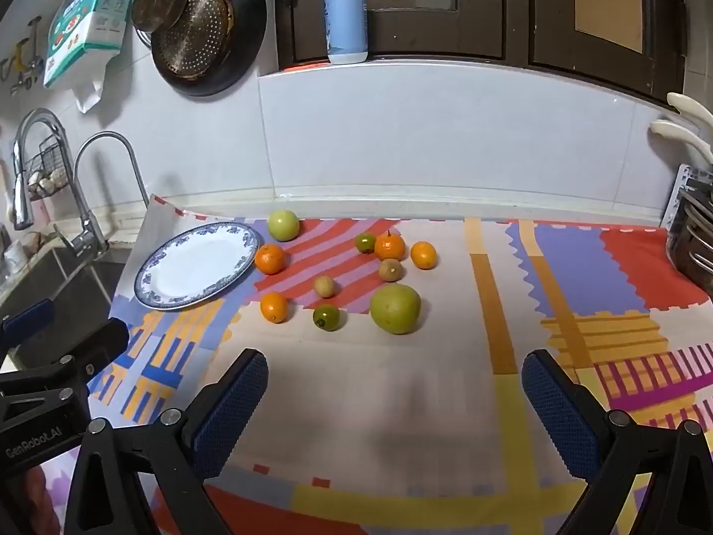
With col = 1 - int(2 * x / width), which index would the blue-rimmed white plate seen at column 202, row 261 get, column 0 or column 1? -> Column 1.
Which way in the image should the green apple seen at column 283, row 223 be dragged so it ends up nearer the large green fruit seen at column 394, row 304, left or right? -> Right.
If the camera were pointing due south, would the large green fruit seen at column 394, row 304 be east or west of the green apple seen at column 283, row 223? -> West.
